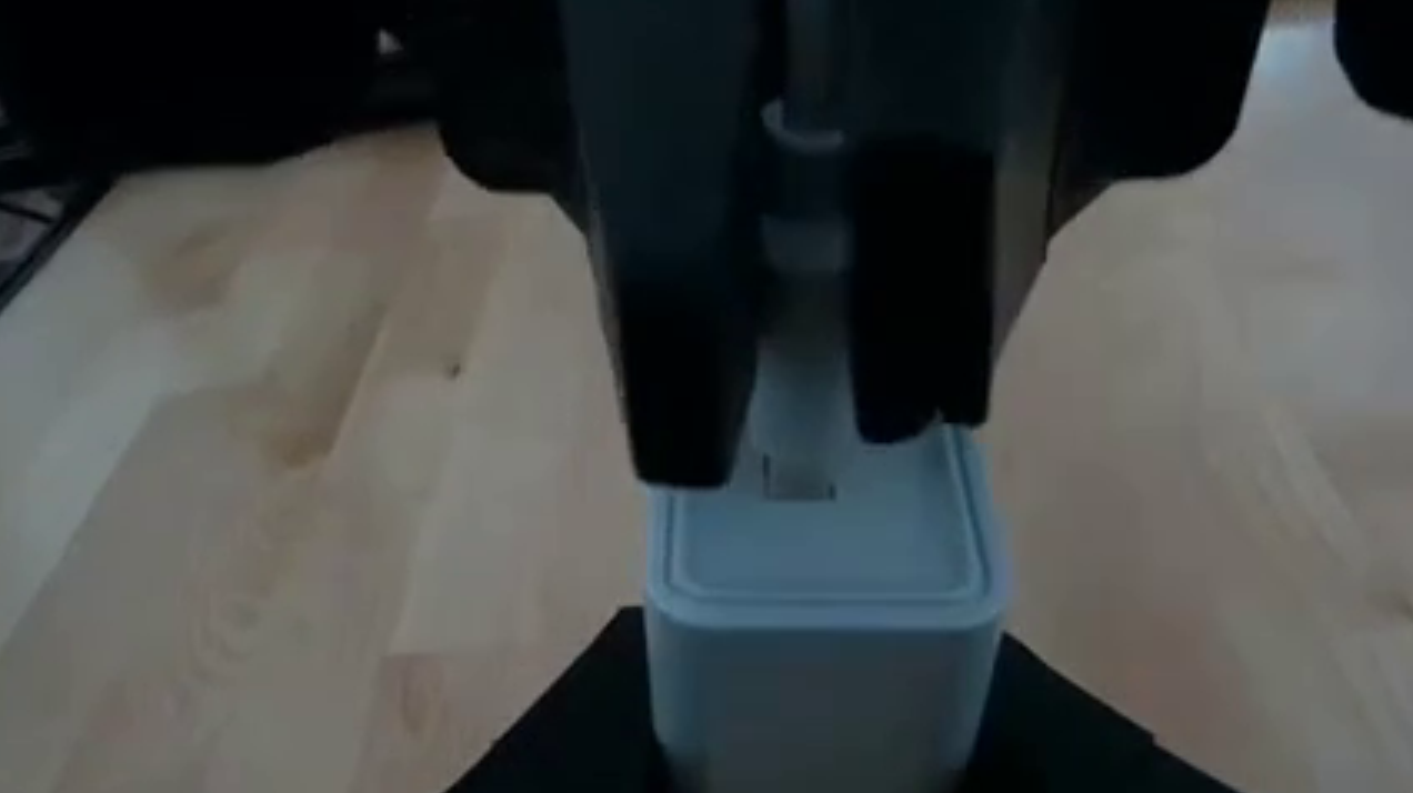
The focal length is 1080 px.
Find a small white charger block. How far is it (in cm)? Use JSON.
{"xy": [824, 601], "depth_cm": 7.1}
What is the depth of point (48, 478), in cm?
37.7
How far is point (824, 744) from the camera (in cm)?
7.5
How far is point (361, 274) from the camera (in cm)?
45.6
